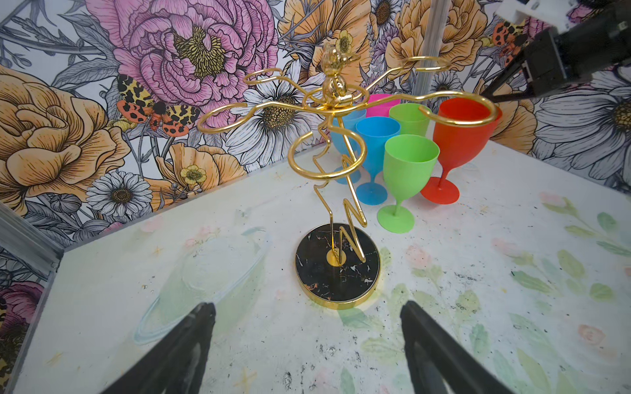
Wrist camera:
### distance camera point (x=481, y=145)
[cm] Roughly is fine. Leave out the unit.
35

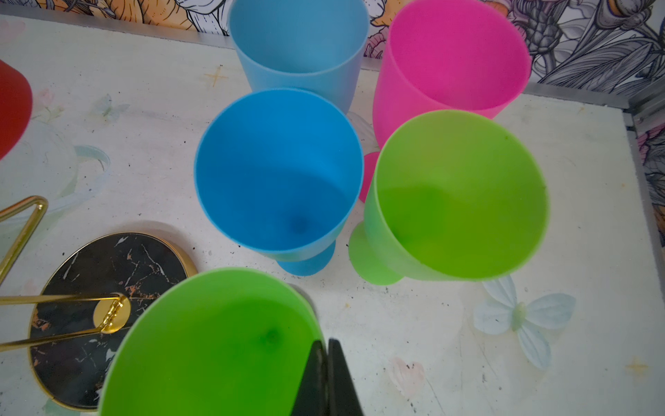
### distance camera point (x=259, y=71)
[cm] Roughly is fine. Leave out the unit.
13

